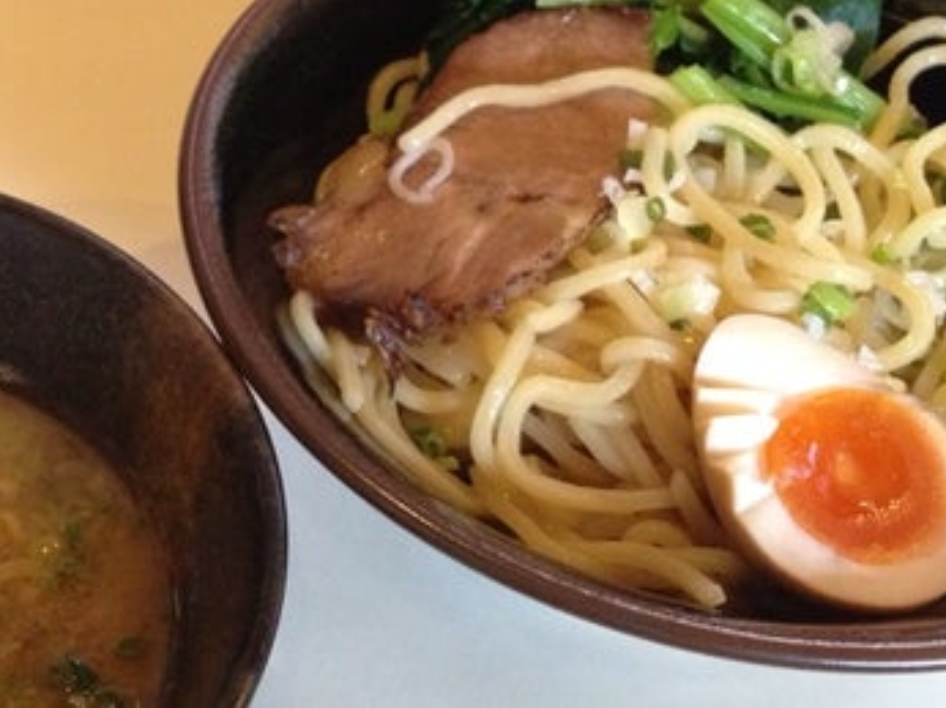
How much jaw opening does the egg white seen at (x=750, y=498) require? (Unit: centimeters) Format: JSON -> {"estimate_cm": 4}
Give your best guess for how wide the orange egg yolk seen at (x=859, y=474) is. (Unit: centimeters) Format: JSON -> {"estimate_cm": 3}
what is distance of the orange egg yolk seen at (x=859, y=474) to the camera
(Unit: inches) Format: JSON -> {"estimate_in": 15}
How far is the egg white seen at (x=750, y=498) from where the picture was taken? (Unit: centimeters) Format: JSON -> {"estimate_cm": 37}
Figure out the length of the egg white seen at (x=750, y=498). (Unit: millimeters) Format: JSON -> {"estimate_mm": 53}
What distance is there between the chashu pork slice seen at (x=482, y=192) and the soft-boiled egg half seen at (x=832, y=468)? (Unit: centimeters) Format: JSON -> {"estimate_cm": 8}
